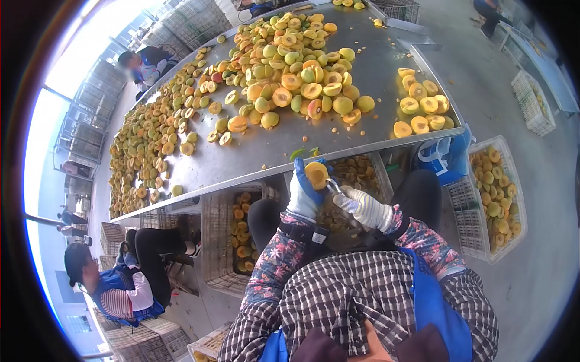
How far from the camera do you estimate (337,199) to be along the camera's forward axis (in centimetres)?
38.4

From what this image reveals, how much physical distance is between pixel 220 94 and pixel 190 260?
1096mm

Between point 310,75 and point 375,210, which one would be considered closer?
point 375,210

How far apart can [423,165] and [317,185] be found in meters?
0.482

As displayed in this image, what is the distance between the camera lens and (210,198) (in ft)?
2.733

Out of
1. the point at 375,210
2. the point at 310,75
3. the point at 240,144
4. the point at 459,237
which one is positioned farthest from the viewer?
the point at 459,237

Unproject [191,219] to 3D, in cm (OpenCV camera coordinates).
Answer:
(-81.8, 22.9, 111.5)

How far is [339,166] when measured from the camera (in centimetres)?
75.6

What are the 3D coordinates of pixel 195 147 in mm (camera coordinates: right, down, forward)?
(-495, -177, 697)

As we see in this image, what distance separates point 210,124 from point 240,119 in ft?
0.760

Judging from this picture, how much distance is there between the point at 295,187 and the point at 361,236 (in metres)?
0.284

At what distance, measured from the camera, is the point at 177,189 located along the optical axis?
0.650 meters

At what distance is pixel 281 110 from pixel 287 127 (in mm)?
80

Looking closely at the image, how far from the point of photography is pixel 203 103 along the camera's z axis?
28.65 inches

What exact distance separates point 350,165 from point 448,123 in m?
0.433

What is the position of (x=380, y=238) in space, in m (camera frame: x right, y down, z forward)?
(0.202, 0.142, 0.470)

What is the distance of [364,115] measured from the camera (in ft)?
1.788

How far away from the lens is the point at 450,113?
0.437 meters

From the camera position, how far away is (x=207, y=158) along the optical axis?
0.663 metres

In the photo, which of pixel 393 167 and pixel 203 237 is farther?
pixel 393 167

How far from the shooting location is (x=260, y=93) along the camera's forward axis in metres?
0.566

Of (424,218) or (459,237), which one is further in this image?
(459,237)

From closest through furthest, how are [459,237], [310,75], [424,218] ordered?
[424,218] < [310,75] < [459,237]
